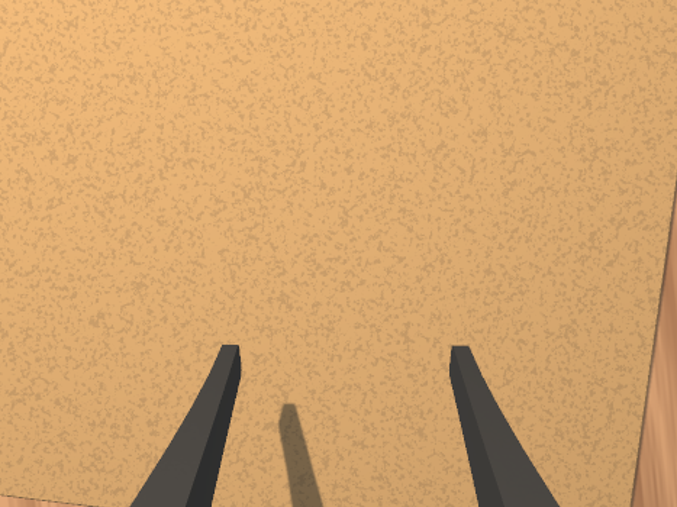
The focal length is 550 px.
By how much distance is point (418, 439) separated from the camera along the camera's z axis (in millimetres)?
171

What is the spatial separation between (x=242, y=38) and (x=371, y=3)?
4.1cm

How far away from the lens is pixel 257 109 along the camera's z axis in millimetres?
168

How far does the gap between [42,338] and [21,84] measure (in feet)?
0.254

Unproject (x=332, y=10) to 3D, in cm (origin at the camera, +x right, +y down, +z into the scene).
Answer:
(-0.2, -7.4, 16.6)

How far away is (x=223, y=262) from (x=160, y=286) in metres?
0.021

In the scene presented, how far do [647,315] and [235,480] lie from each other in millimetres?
137

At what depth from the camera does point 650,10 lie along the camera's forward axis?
16.5cm

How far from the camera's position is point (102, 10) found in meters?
0.167

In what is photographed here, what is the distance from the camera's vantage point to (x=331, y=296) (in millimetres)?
169

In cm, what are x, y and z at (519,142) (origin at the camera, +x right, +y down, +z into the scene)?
(5.5, -3.4, 16.7)

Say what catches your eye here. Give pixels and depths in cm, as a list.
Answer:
- box (316, 200): 16.8 cm

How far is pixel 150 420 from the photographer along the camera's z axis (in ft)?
0.562

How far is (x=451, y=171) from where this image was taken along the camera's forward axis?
0.550 feet

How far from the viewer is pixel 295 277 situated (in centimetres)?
16.9
